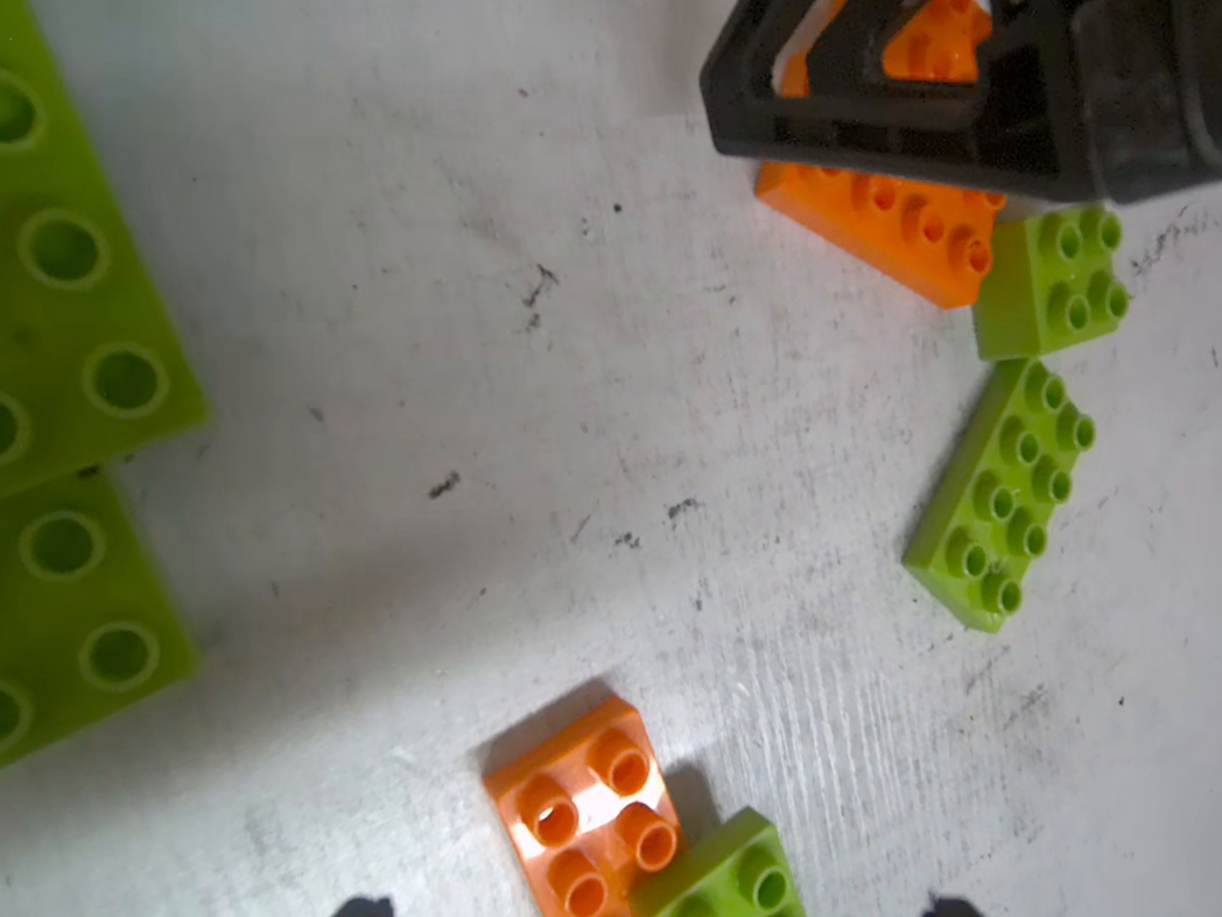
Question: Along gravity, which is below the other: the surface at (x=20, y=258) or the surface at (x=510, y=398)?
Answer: the surface at (x=510, y=398)

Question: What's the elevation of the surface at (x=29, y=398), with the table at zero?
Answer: 0.020 m

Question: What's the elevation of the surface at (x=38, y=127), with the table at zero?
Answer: 0.024 m

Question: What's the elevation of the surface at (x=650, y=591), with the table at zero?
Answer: 0.000 m

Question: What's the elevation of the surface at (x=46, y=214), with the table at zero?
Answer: 0.025 m

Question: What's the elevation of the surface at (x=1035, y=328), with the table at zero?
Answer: 0.017 m

